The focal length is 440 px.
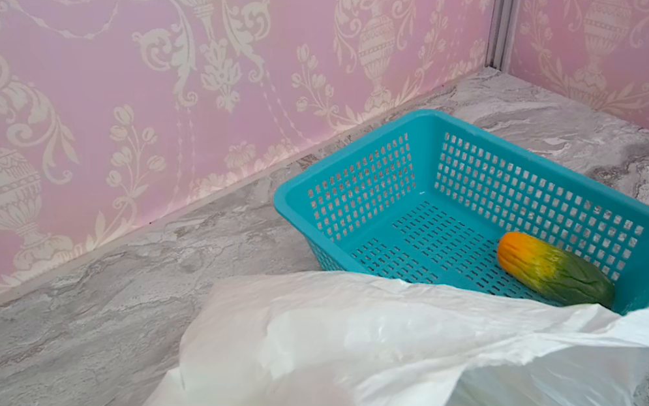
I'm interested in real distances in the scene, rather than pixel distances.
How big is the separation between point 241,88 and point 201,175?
0.13 metres

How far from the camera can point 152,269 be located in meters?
0.57

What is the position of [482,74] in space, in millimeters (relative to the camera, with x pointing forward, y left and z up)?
(880, -326, 243)

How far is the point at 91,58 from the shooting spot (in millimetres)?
534

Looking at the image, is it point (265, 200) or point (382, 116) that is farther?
point (382, 116)

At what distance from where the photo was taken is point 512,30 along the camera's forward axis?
2.928ft

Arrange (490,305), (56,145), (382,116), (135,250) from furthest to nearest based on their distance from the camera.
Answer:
(382,116) → (135,250) → (56,145) → (490,305)

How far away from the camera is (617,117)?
0.78 metres

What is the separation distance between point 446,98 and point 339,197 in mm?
401

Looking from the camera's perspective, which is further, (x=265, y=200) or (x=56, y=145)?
(x=265, y=200)

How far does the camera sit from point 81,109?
550 millimetres

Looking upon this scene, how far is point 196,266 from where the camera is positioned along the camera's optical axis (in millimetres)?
563

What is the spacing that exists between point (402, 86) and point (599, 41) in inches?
14.21

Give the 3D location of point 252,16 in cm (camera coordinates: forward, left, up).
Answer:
(61.3, 9.2, 23.1)

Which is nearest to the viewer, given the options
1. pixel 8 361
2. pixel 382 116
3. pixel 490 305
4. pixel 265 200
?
pixel 490 305

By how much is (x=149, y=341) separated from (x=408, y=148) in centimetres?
37.6

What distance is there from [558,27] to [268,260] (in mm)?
693

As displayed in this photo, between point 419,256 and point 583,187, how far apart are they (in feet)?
0.64

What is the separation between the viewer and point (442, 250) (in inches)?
20.89

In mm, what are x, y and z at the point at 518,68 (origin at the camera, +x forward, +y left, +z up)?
(923, -423, 271)

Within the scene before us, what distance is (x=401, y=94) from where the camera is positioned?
0.84 metres

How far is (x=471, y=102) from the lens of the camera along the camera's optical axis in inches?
31.51

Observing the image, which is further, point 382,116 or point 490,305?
point 382,116
